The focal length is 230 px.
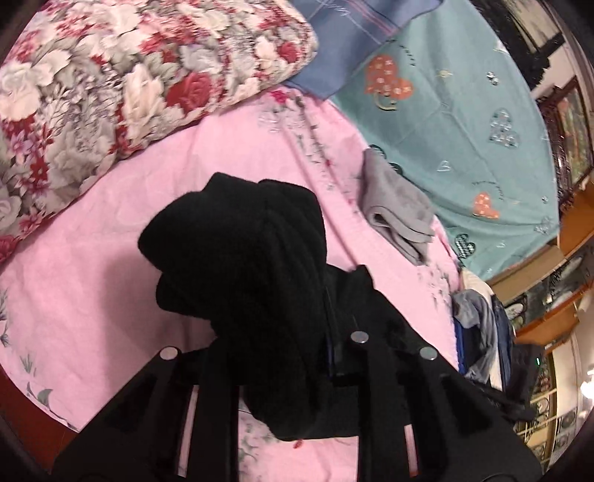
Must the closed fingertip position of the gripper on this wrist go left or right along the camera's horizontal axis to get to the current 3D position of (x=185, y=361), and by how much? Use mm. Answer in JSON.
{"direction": "left", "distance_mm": 40}

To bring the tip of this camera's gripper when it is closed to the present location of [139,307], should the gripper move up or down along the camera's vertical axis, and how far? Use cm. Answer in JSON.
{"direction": "down", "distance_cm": 2.1}

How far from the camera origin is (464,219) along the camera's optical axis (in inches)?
29.01

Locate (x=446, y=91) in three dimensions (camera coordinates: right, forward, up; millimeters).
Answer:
(446, 463, 430)

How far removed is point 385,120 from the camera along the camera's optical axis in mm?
607

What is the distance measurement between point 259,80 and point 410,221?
1.372ft

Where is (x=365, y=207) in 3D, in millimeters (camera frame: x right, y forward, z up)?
(136, 431, 56)

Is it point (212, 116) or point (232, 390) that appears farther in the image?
point (212, 116)

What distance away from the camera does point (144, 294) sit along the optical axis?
5.90 inches

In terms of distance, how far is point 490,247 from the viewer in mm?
787

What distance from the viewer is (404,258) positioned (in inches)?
19.92

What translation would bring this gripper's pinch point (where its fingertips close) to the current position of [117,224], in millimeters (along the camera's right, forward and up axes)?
(-159, 27, 45)

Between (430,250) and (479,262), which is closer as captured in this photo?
(430,250)

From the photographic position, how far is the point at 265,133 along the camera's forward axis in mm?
371

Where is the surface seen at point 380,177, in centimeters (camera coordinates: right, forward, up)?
(18.3, 46.2, 12.9)

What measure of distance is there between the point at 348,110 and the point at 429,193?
0.401m

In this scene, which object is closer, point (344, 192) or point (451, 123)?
point (344, 192)

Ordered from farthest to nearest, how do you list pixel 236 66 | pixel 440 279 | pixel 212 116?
pixel 440 279
pixel 212 116
pixel 236 66

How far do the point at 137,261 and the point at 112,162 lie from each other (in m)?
0.104

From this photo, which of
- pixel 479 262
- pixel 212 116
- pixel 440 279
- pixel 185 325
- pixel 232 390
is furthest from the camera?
pixel 479 262

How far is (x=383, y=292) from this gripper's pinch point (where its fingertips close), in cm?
30.4

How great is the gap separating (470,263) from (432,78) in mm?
843

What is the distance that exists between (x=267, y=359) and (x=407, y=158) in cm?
76.0

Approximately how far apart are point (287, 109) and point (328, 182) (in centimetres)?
19.9

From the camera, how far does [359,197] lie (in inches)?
18.87

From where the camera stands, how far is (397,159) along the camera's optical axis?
66.6 cm

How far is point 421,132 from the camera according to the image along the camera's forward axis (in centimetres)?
58.3
